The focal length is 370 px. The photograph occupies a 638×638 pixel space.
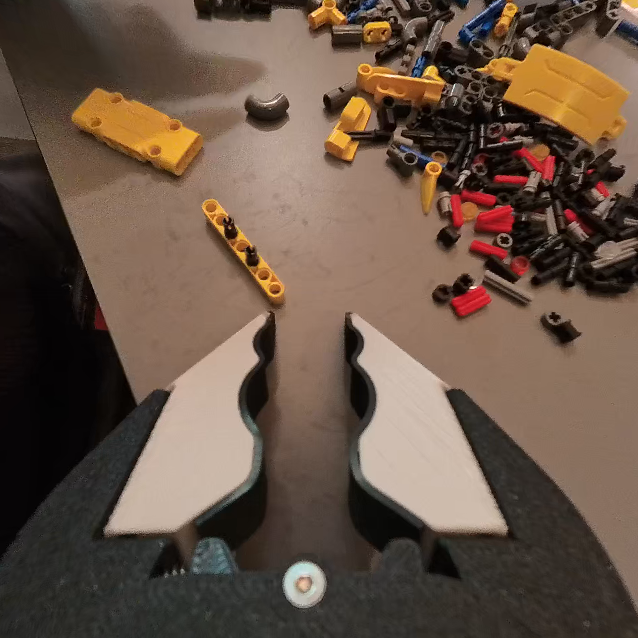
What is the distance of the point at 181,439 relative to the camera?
3.05 inches

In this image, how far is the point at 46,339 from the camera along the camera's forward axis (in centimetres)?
22.0

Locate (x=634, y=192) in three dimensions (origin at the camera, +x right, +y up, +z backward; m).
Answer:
(0.156, 0.061, -0.191)

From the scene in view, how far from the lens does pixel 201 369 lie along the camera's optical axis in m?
0.101

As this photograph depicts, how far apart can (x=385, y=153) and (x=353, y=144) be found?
0.055ft

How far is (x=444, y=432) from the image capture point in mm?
81

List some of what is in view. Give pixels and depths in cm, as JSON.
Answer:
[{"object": "yellow flat panel", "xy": [137, 130], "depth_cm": 17.8}, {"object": "yellow curved panel", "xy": [563, 94], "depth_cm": 18.8}]

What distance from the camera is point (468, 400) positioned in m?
0.091

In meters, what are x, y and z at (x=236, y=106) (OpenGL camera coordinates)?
(-0.042, 0.105, -0.197)

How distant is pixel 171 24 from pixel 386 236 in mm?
168

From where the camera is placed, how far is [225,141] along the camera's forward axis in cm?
18.8

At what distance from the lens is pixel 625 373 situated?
156mm

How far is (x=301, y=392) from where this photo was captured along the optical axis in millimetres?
146

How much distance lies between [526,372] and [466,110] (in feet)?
0.438

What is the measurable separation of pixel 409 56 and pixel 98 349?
270 millimetres
